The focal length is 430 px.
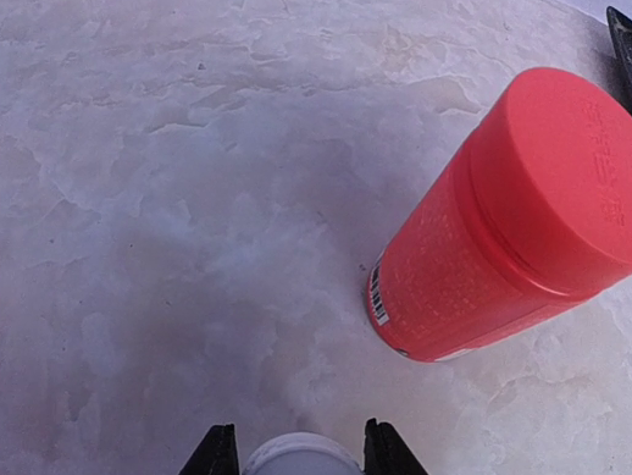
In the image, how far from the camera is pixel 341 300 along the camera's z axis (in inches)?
6.64

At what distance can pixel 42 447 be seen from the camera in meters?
0.12

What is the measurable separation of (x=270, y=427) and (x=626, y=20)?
433mm

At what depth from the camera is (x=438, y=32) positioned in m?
0.26

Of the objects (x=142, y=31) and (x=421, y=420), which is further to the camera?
(x=142, y=31)

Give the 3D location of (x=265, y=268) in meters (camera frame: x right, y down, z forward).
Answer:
(-0.020, 0.012, 0.169)

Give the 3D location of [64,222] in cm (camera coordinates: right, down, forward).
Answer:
(-10.7, -0.6, 16.2)

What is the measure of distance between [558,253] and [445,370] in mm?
103

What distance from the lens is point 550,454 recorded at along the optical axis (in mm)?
153

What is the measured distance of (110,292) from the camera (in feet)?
0.51

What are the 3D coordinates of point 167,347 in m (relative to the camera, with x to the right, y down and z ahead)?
(-0.055, 0.041, 0.150)

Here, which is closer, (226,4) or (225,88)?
(225,88)

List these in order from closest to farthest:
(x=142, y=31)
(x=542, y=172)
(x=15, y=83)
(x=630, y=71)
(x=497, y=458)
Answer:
(x=542, y=172) < (x=497, y=458) < (x=15, y=83) < (x=142, y=31) < (x=630, y=71)

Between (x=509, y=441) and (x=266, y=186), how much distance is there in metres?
0.15

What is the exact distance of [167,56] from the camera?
0.689ft

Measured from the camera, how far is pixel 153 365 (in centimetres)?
14.6

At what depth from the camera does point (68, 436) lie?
129 millimetres

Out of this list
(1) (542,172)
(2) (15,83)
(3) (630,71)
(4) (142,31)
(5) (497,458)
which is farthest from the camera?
(3) (630,71)

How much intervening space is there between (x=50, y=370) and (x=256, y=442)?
0.08 m

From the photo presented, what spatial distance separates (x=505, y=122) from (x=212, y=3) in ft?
0.73

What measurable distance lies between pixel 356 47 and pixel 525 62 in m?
0.13

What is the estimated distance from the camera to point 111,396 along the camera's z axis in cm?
13.8

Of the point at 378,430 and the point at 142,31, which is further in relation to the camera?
the point at 142,31
